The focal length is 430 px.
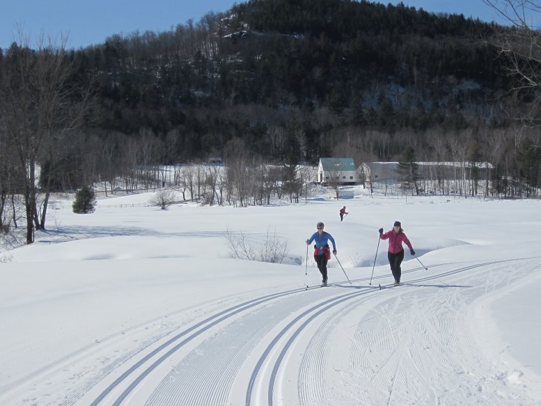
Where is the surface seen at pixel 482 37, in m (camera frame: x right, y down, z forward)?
(3.38, -2.64, 6.69)

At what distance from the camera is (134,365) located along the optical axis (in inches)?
221

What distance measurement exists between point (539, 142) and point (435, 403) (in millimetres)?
5848

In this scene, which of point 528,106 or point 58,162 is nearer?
point 528,106

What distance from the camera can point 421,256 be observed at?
19559 mm

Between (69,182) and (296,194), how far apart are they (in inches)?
1408

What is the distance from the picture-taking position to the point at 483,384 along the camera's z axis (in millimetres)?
4574

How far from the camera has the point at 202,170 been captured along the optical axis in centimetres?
7707

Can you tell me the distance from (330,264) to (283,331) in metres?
12.0

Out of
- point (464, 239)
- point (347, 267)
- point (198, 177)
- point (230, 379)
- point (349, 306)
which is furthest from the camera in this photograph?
point (198, 177)

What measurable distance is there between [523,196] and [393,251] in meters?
73.6

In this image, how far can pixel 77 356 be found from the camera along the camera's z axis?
6053 mm

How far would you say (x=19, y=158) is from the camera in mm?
25412

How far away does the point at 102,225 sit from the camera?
1250 inches

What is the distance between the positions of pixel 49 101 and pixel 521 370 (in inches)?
1052

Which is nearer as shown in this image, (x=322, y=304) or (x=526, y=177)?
(x=322, y=304)

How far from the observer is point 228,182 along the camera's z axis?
66622 millimetres

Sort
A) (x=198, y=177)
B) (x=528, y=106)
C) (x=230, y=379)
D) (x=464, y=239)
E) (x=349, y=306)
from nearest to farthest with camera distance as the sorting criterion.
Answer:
(x=230, y=379), (x=528, y=106), (x=349, y=306), (x=464, y=239), (x=198, y=177)

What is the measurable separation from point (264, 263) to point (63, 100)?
1844cm

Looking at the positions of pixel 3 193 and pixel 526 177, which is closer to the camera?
pixel 3 193

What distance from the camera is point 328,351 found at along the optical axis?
5.96m

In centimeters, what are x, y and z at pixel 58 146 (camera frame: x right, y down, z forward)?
(-1296, -342, 2765)

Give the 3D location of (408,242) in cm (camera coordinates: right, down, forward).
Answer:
(395, 114, 1196)
